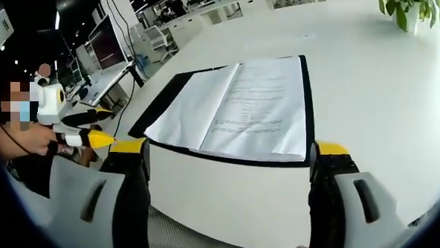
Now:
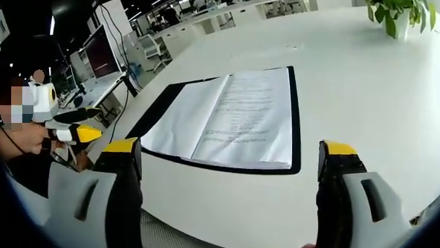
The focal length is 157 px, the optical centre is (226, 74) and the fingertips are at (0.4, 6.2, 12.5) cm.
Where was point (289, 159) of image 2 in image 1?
[303, 150]
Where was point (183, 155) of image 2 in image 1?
[192, 146]
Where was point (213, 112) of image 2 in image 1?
[223, 102]
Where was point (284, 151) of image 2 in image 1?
[297, 143]
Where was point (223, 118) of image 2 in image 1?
[233, 107]
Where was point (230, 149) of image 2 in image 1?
[241, 140]
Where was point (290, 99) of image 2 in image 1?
[303, 88]
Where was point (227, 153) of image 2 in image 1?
[238, 144]
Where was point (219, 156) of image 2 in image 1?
[229, 147]
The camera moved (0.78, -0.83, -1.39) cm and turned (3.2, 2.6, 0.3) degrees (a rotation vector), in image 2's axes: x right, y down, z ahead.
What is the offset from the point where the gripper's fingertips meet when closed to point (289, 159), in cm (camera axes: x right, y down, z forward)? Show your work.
Same point in image 1: (303, 150)
Lens distortion: too large to triangulate
Depth by eye: about 20.6 cm
Right of the camera: about 9.9 cm
Down from the camera: about 13.1 cm
From the fingertips = (right, down, depth) - fingertips = (9.9, 13.1, 20.6) - (0.4, 6.2, 12.5) = (9.5, 6.9, 8.1) cm
If I closed now, would that point be between the fingertips? no
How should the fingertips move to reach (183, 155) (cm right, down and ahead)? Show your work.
Same point in image 1: (192, 146)
Lens distortion: too large to triangulate
Depth by eye: about 28.2 cm
Right of the camera: about -8.6 cm
Down from the camera: about 16.4 cm
From the fingertips = (right, down, depth) - fingertips = (-8.6, 16.4, 28.2) - (0.4, 6.2, 12.5) = (-9.0, 10.2, 15.7) cm
If I closed now, would that point be between the fingertips? no
